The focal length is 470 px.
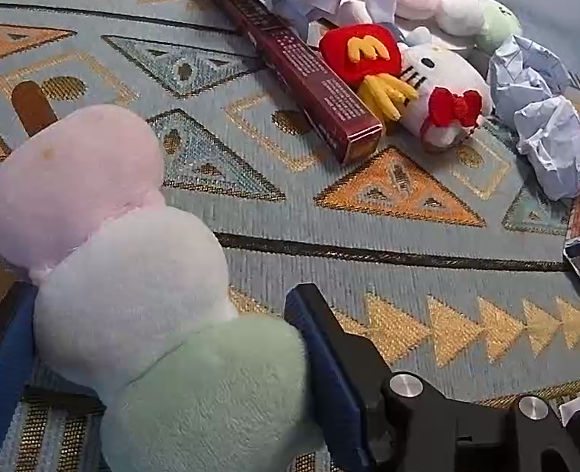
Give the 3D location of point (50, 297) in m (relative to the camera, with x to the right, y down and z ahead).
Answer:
(-0.054, 0.015, 0.097)

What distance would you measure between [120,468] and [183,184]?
0.102 m

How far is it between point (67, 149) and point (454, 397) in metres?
0.147

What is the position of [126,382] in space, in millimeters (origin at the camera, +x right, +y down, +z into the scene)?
(-34, 33, 96)

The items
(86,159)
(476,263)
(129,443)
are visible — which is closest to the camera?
(129,443)

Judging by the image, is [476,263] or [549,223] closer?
[476,263]

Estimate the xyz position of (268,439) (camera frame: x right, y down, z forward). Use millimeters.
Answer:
(-2, 42, 92)

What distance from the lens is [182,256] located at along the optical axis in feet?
0.344

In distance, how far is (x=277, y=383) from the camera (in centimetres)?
9.6

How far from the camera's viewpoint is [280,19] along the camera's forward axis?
215 mm

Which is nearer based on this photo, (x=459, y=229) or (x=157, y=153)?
(x=157, y=153)

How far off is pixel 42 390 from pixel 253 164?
11.2 centimetres

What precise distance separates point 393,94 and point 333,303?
0.314ft

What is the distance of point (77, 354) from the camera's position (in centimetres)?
9.5

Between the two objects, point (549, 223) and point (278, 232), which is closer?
point (278, 232)

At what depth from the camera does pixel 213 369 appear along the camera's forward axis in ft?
0.305

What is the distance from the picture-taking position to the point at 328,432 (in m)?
0.093

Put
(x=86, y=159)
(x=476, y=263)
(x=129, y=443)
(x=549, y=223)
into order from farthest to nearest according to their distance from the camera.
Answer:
(x=549, y=223), (x=476, y=263), (x=86, y=159), (x=129, y=443)

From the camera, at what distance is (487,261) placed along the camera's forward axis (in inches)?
7.62

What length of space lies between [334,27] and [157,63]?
9.2 centimetres

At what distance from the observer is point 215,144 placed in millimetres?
179

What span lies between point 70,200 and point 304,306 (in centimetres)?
6.3

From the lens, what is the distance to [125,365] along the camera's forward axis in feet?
0.312
